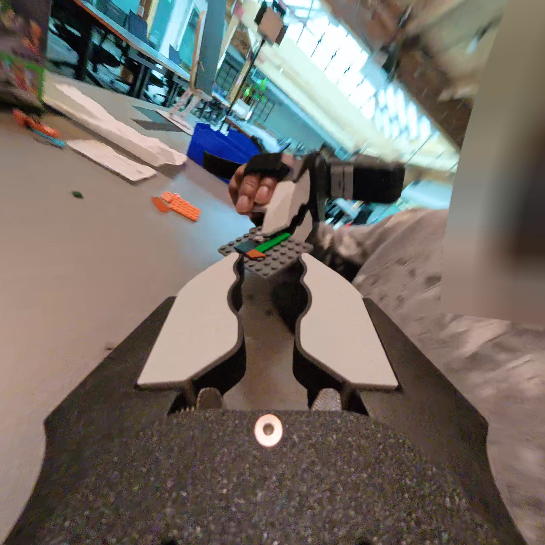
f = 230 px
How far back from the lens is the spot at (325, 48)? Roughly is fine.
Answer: It's about 479 cm away.
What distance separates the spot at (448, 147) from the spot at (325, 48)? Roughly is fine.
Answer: Roughly 329 cm.
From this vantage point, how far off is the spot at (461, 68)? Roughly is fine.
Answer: Somewhere near 360 cm.
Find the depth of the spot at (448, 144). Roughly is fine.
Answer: Estimated at 451 cm.
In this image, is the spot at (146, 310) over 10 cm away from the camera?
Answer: Yep.
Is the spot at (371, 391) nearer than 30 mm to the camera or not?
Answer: Nope.
